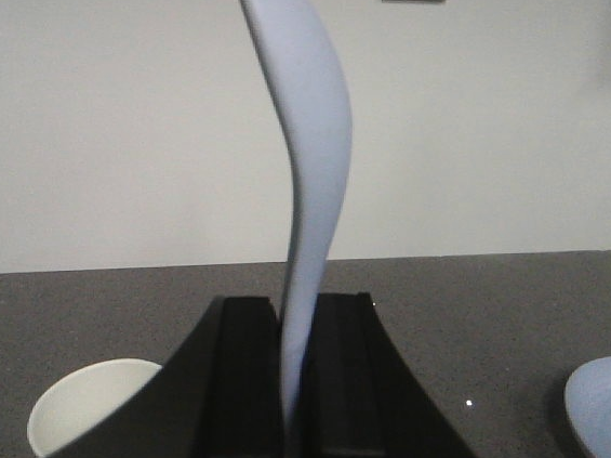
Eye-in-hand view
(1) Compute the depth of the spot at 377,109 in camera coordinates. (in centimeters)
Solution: 69.9 cm
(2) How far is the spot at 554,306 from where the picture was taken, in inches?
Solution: 27.7 in
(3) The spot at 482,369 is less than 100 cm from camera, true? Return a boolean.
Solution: true
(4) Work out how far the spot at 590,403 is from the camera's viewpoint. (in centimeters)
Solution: 51.4 cm
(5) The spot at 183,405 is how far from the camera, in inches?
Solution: 3.0 in
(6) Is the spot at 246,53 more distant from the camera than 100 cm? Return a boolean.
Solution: false
